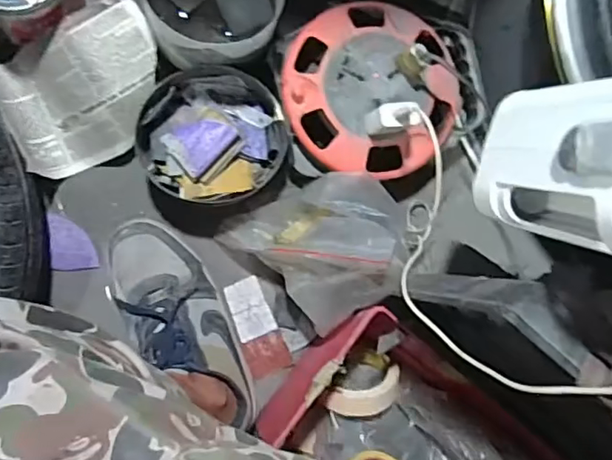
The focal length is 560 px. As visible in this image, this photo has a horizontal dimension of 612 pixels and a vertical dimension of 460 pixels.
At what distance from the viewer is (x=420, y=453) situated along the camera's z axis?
2.171ft

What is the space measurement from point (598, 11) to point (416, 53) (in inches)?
6.68

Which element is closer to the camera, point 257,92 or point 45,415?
point 45,415

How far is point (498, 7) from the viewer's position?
655 millimetres

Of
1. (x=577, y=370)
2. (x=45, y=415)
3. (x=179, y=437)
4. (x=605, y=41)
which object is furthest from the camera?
(x=605, y=41)

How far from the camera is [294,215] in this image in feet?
2.126

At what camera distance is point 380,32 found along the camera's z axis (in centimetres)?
63.1

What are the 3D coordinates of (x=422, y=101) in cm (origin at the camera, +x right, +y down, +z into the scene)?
(13.2, -14.7, 63.5)

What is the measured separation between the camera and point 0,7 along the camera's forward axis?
0.528 metres

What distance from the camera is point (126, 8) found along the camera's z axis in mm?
573

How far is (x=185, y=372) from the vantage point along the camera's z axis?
58.1 centimetres

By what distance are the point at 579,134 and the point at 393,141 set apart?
33.8 cm

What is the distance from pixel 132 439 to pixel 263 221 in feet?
1.239

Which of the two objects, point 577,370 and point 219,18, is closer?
point 577,370

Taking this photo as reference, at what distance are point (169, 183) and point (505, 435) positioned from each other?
0.460 meters

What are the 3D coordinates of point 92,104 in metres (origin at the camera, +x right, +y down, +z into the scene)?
(-0.239, -0.141, 0.613)

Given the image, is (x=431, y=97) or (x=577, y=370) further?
(x=431, y=97)

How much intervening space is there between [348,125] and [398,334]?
9.03 inches

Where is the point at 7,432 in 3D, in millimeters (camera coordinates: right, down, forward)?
(-140, 94, 263)

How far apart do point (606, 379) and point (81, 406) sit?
0.316 meters

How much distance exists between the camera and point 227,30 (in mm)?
614

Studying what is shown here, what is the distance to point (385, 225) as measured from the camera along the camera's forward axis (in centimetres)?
57.8

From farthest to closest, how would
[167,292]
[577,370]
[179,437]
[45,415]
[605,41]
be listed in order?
[167,292] → [605,41] → [577,370] → [179,437] → [45,415]
